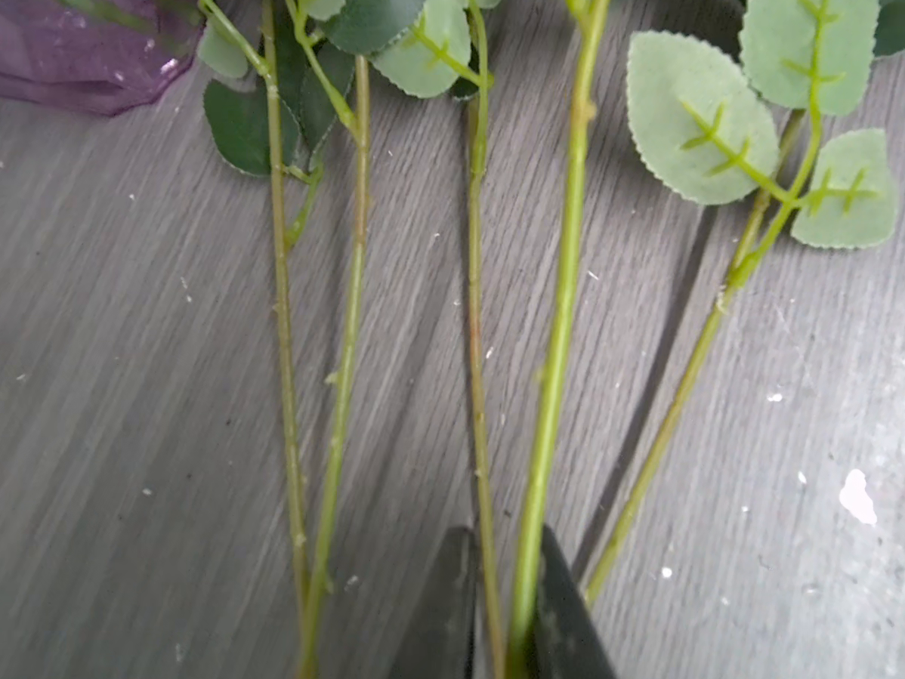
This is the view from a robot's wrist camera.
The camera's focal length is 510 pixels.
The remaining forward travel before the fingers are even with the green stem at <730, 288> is 5.8 cm.
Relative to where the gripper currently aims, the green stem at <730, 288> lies 6.5 cm right and 2.2 cm up.
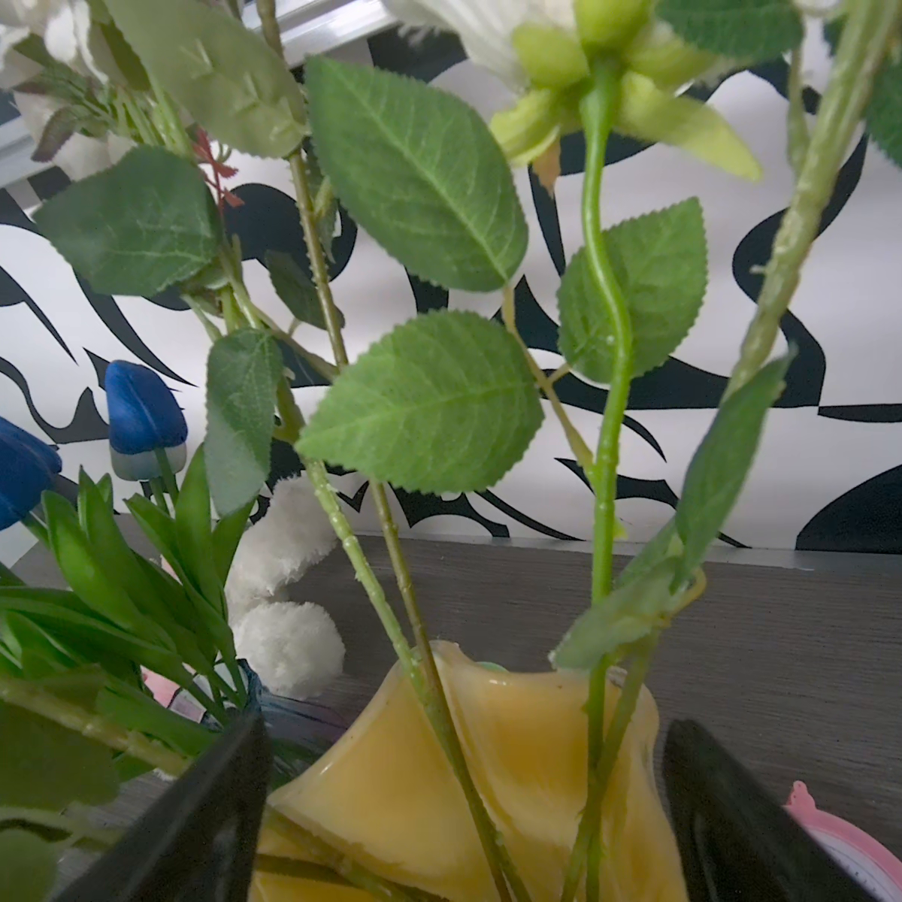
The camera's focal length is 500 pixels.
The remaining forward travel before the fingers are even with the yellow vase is 4.1 cm.
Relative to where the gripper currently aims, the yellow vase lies 3.7 cm left and 8.5 cm down.
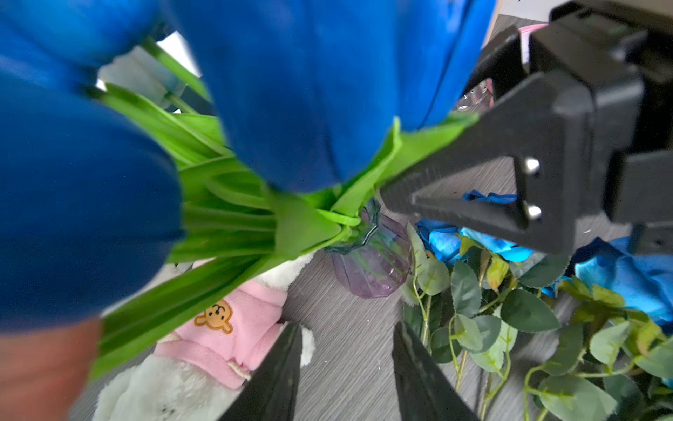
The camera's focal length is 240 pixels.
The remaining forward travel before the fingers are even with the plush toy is 6.7 cm.
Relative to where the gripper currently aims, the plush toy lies 15.2 cm left and 16.1 cm down.
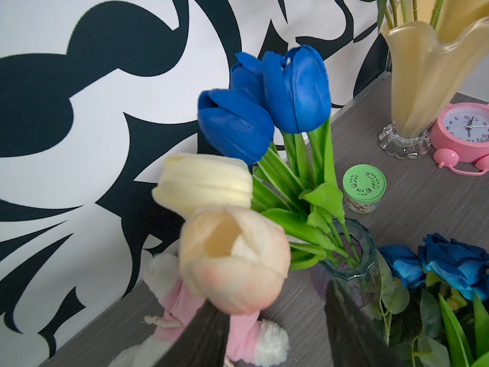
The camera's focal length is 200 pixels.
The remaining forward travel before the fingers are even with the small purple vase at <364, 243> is 9.4 cm.
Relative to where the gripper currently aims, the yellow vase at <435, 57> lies 19.1 cm right and 9.6 cm up.
